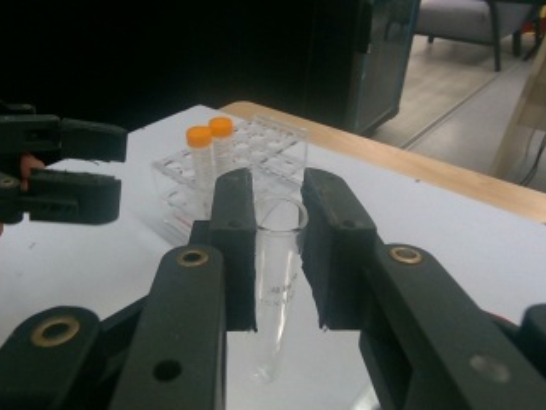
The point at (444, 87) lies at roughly 273.1 centimeters from the camera.
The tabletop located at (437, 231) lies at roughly 39.1 centimeters from the camera.
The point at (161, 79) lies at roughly 121.5 centimeters from the camera.
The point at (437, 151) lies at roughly 197.1 centimeters from the camera.
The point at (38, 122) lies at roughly 20.6 centimeters from the camera.
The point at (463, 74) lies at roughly 299.0 centimeters from the camera.
